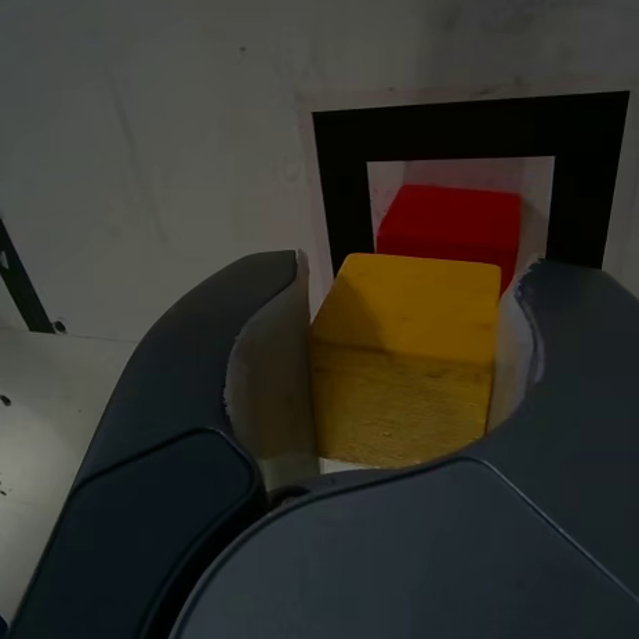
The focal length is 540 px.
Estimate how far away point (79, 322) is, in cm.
28.9
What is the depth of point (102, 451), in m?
0.073
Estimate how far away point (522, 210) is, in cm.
18.2
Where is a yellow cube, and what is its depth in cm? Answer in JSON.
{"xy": [405, 325], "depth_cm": 10.9}
